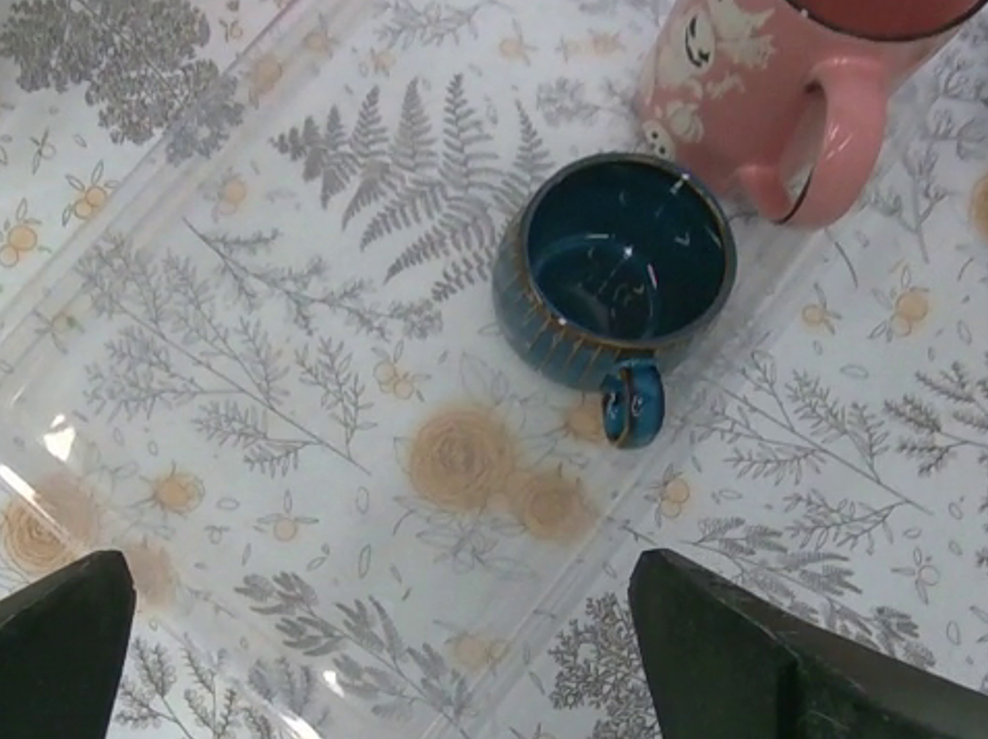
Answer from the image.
The distance separating the pink mug at column 800, row 34 from the fingertips is 235 millimetres.
The separation between the fingertips and the dark blue mug at column 618, row 247 measures 269 millimetres.
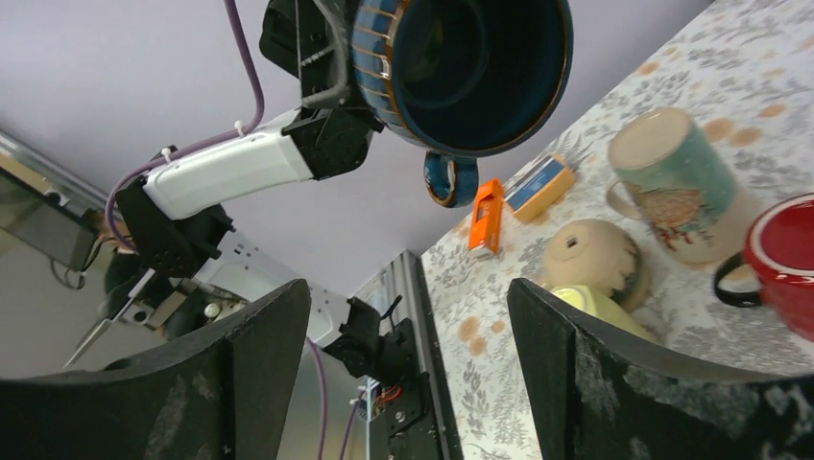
The distance separating the red mug from the fingertips is 295 millimetres.
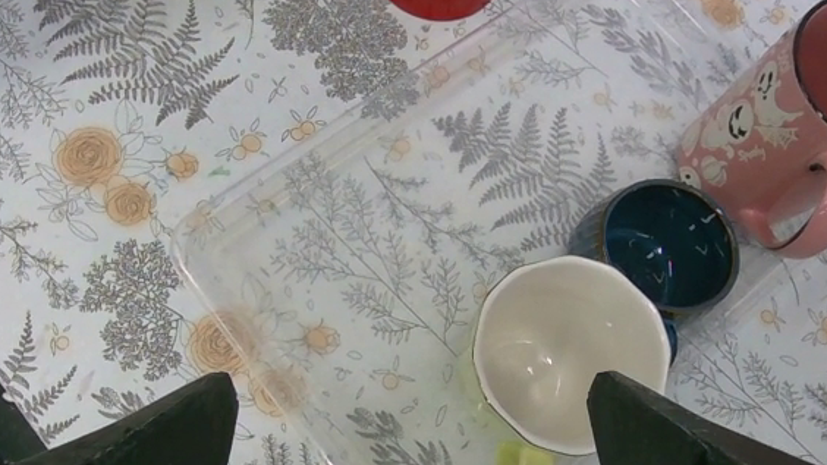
The distance separating the dark blue mug from the fingertips is 279 millimetres.
